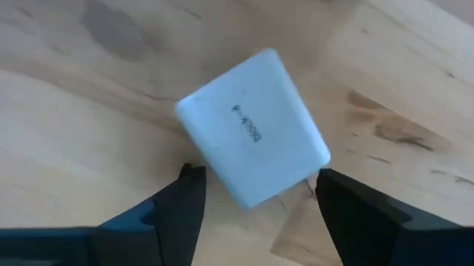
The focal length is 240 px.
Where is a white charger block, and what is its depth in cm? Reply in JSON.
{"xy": [244, 117], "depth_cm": 7.8}
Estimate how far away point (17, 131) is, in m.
0.101
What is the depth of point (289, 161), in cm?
8.2
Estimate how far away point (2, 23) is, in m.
0.092
